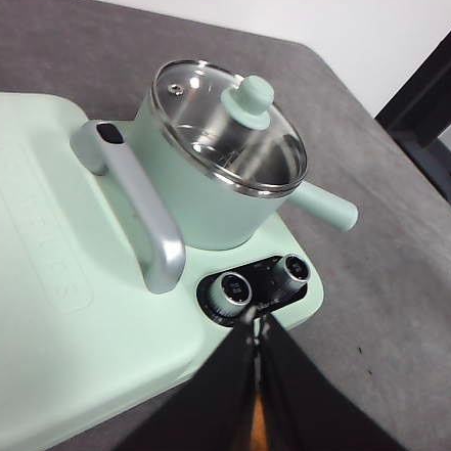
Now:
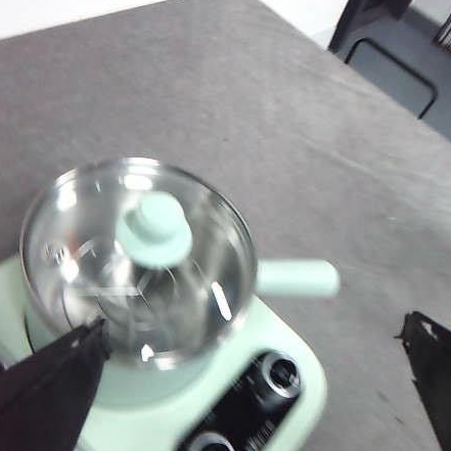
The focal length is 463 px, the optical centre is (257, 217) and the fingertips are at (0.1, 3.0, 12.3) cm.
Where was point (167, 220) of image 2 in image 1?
[263, 95]
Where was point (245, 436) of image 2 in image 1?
[258, 300]
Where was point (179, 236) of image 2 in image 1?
[263, 115]
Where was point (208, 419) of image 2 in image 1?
[235, 269]
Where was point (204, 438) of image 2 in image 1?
[231, 273]
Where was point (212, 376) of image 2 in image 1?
[242, 250]
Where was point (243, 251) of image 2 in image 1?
[295, 160]
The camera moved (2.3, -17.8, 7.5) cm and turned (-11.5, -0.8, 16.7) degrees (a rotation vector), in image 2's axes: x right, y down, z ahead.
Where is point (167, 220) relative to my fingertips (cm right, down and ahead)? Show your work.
In image 1: (263, 95)
Lens distortion: small
Without the rotation = (263, 95) rotated by (11.5, 0.8, -16.7) degrees = (218, -7)
Shift in y = -7 − 220 = -227 px
Pixels from centre = -7 − 217 = -224 px
Depth = (focal length × move down − pixels from centre × move ahead) ÷ shift = (463 × (-17.8) − (-224) × 7.5) ÷ (-227) = (-8241.4 − (-1680)) ÷ (-227) = -6561.4 ÷ (-227) = 28.9 cm
Right of the camera = (x − centre x) × depth ÷ focal length = (167 − 257) × 28.9 ÷ 463 = -5.6 cm
Down from the camera = (y − centre y) × depth ÷ focal length = (220 − 217) × 28.9 ÷ 463 = 0.2 cm
From the fingertips = (right, down, depth) − fingertips = (-5.6, 0.2, 28.9) − (0.1, 3.0, 12.3) = (-5.7, -2.8, 16.6) cm
Between the fingers? no
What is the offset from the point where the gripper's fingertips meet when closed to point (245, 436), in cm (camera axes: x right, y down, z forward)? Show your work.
In image 1: (258, 300)
Lens distortion: small
Without the rotation = (258, 300) rotated by (11.5, 0.8, -16.7) degrees = (274, 203)
Shift in y = 203 − 436 = -233 px
Pixels from centre = 203 − 217 = -14 px
Depth = (focal length × move down − pixels from centre × move ahead) ÷ shift = (463 × (-17.8) − (-14) × 7.5) ÷ (-233) = (-8241.4 − (-105)) ÷ (-233) = -8136.4 ÷ (-233) = 34.9 cm
Right of the camera = (x − centre x) × depth ÷ focal length = (245 − 257) × 34.9 ÷ 463 = -0.9 cm
Down from the camera = (y − centre y) × depth ÷ focal length = (436 − 217) × 34.9 ÷ 463 = 16.5 cm
From the fingertips = (right, down, depth) − fingertips = (-0.9, 16.5, 34.9) − (0.1, 3.0, 12.3) = (-1.0, 13.5, 22.6) cm
Between the fingers? no
